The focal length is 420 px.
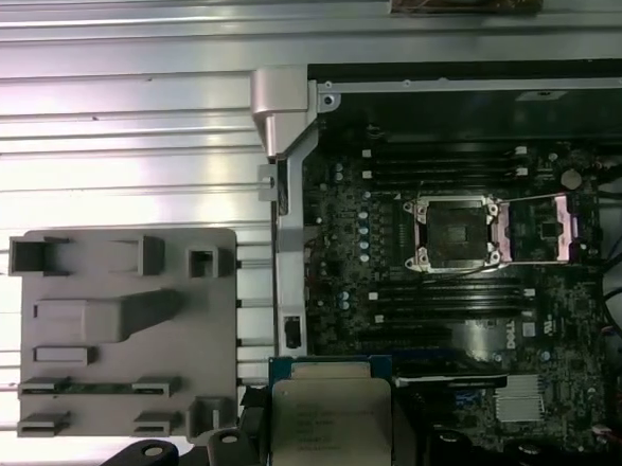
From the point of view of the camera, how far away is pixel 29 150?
0.435 metres

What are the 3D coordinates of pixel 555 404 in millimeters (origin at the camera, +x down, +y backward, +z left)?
(167, -403, -239)

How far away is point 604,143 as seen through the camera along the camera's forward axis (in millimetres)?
428

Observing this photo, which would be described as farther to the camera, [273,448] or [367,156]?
[367,156]

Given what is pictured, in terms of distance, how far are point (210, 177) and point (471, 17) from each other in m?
0.322

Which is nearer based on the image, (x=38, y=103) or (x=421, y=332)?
(x=421, y=332)

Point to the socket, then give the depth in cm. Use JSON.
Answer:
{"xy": [455, 233], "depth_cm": 41.1}

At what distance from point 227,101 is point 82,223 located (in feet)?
0.647

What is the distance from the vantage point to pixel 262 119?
0.278 meters

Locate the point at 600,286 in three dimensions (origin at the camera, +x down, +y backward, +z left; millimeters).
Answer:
(52, -406, -282)

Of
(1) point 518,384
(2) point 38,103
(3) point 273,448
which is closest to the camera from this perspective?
(3) point 273,448

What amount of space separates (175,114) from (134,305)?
21.9cm

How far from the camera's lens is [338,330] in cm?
40.7

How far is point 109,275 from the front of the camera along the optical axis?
1.378ft

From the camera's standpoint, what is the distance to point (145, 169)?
0.434 m

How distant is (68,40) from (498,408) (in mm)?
577

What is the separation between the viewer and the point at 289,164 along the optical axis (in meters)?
0.280

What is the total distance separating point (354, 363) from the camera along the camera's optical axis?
0.148 meters
